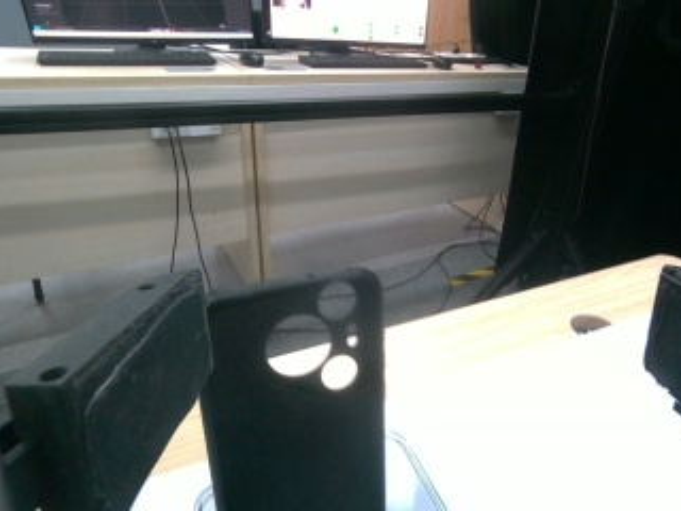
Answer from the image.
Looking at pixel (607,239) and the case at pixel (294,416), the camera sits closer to the case at pixel (294,416).
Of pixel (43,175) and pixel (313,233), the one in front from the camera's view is pixel (43,175).
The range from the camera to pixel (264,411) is 0.197 m.
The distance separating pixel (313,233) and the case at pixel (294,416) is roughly 1.918 m.
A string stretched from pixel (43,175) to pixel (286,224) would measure 0.667 m.
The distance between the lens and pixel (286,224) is 1.565 m.
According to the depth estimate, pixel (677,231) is 1.116 m from the camera.
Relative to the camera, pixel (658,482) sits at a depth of 0.285 m.
